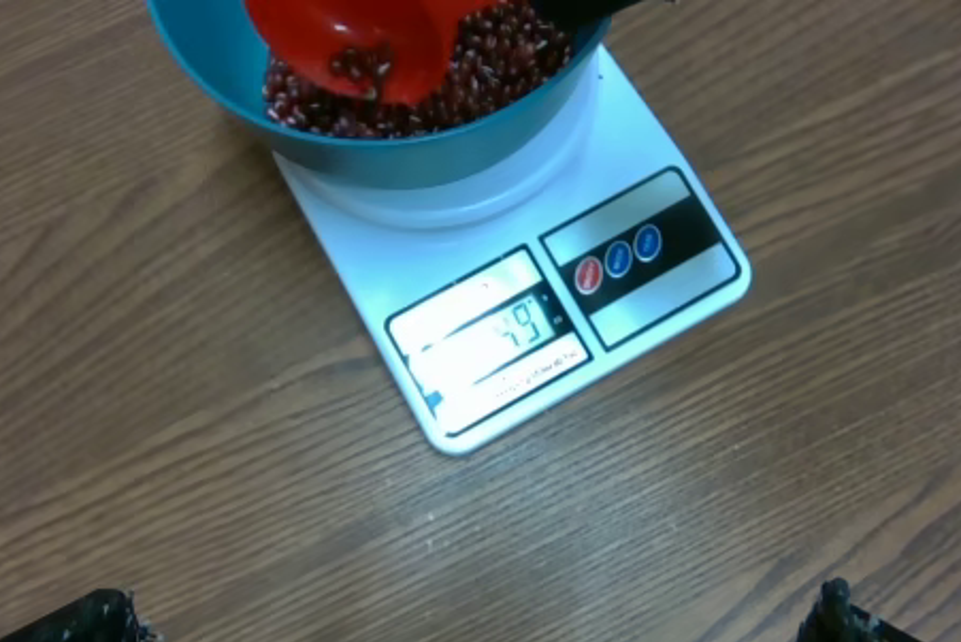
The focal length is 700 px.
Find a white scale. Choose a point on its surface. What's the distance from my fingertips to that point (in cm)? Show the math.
Where the fingertips would meet: at (469, 631), depth ≈ 9.5 cm
White scale: at (525, 274), depth ≈ 28.4 cm
Ahead = object depth - fingertip depth = 28.4 - 9.5 = 18.9 cm
Right of the fingertips ≈ 2.1 cm
Down from the fingertips ≈ -8.0 cm
Straight-line distance = sqrt(ahead^2 + right^2 + down^2) = sqrt(18.9^2 + 2.1^2 + (-8.0)^2) = 20.6 cm
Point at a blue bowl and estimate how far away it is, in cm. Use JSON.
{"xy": [212, 39], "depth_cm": 25.3}
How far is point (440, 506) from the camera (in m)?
0.283
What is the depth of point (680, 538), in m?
0.276
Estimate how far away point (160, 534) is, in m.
0.285
